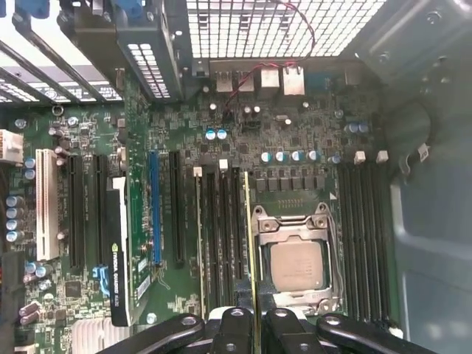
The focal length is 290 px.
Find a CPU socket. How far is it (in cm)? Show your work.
Location: (295, 261)
Opposite edges: (258, 263), (336, 254)
Span in pixels = √((336 − 258)² + (263 − 254)²) = 79 px
Physical span ≈ 6.8 cm
Depth = focal length × physical span ÷ span in pixels = 290 × 6.8 ÷ 79 = 25.0 cm
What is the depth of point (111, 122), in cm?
24.5
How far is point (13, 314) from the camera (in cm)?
21.5
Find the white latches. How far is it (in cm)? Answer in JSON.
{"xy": [198, 172], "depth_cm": 23.0}
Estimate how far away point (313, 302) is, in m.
0.242
